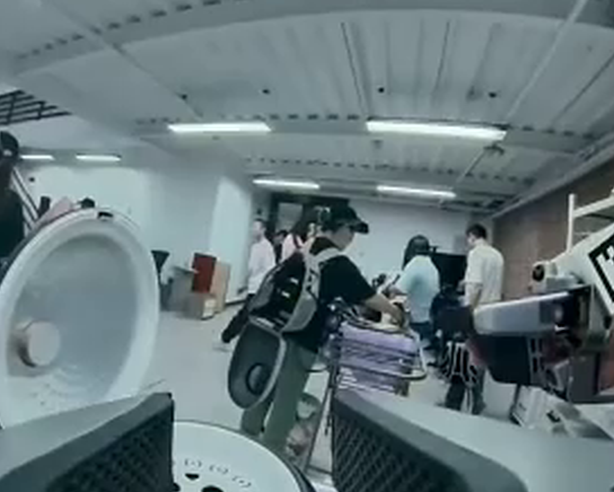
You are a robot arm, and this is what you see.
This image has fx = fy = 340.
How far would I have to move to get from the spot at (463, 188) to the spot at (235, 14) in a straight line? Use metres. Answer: 4.06 m
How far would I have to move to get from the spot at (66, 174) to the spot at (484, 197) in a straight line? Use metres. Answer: 6.30 m
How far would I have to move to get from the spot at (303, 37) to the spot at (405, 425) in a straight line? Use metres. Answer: 2.85 m
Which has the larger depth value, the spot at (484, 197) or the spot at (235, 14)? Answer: The spot at (484, 197)
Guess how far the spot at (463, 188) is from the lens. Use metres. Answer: 4.88 m
